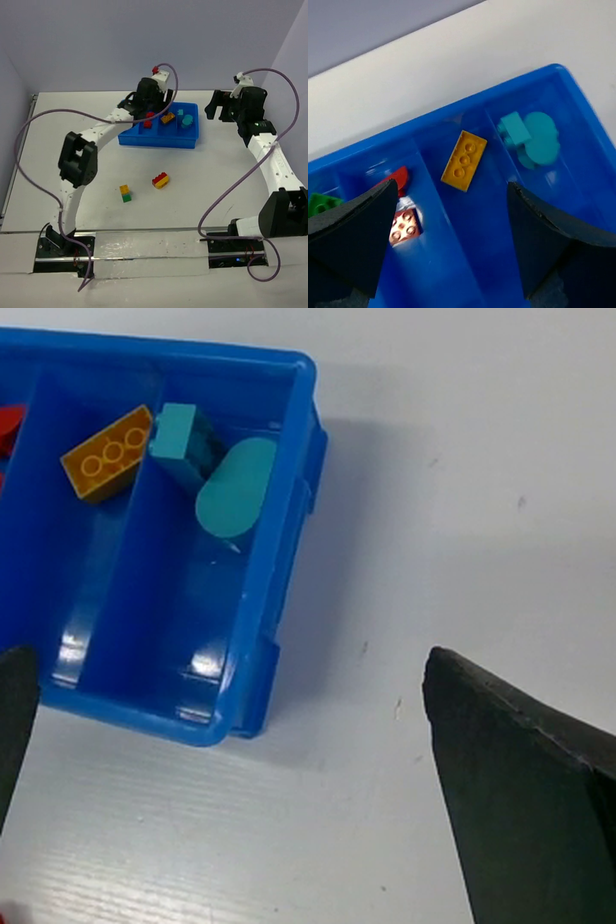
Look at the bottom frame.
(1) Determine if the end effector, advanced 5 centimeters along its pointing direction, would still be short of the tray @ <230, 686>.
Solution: yes
